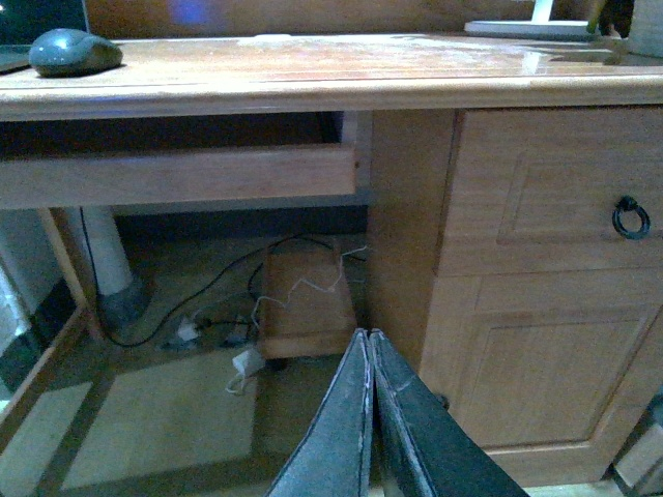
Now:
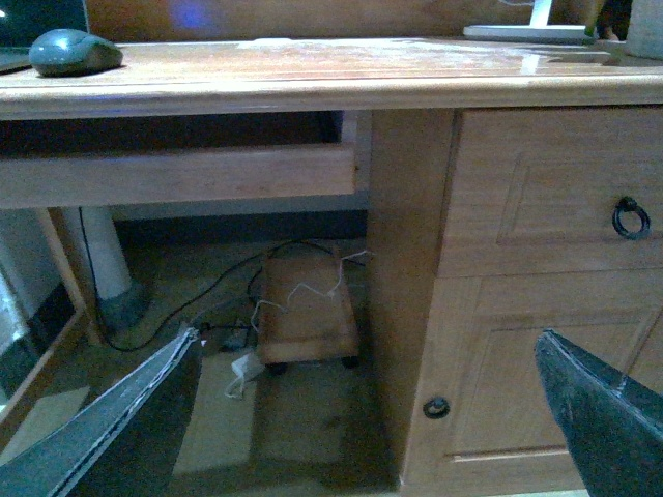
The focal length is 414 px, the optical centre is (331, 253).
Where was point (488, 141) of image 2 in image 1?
[489, 141]
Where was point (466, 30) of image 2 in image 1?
[468, 26]
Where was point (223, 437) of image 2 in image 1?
[224, 432]
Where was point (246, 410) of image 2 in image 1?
[247, 405]
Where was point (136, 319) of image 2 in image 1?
[137, 315]
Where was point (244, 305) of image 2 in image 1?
[245, 301]
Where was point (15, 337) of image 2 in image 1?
[17, 332]
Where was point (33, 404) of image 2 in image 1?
[36, 399]
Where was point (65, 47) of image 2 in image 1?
[65, 47]
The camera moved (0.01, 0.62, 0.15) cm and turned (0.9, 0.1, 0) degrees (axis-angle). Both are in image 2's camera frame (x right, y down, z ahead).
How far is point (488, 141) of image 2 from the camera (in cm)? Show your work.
Match in image 1: (489, 141)
Lens distortion: small
Corrected for the turn = (489, 141) rotated by (-0.9, -0.1, 0) degrees = (488, 148)
Parallax in y = 148 - 141 = 7 px, too small to triangulate
Depth ≈ 39.7 cm
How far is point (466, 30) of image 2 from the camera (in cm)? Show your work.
Match in image 1: (468, 26)
Lens distortion: small
Corrected for the turn = (468, 26) rotated by (-0.9, -0.1, 0) degrees = (466, 35)
Parallax in y = 35 - 30 = 5 px, too small to triangulate
Depth ≈ 72.4 cm
